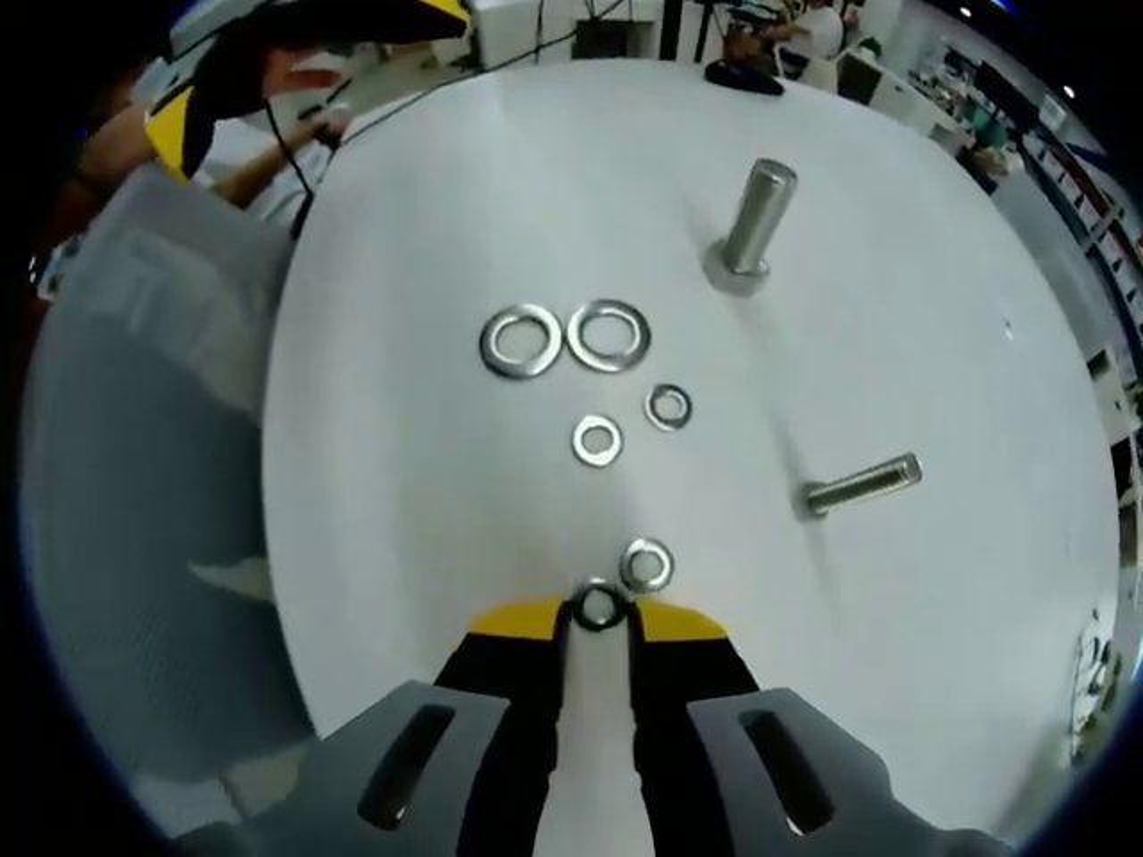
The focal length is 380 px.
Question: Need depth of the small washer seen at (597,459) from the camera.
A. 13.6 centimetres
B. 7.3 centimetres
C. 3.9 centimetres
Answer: A

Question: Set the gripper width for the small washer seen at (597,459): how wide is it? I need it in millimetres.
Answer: 18 millimetres.

